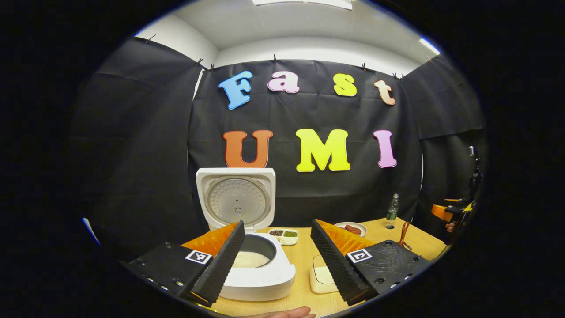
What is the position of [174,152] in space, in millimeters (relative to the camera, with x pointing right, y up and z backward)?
(-647, 62, -661)

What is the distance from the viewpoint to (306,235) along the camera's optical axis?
599mm

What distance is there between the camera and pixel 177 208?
0.636 meters

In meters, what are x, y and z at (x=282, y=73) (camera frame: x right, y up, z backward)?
(0.005, 0.721, -0.836)

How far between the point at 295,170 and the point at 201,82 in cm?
104.9

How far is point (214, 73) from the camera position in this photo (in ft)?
2.748

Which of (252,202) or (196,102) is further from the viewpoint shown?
(196,102)

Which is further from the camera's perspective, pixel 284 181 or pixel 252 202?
pixel 284 181

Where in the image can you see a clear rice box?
(321, 278)

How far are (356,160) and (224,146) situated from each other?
832mm

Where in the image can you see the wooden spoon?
(403, 234)

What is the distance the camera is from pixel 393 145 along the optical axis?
756 mm

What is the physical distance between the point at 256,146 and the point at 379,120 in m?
0.880

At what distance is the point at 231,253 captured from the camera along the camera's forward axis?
0.291 ft

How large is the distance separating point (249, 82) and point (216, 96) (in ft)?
0.876

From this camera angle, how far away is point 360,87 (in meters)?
0.807

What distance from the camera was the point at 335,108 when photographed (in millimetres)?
824

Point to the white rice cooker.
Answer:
(258, 274)

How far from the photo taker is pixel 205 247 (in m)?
0.077
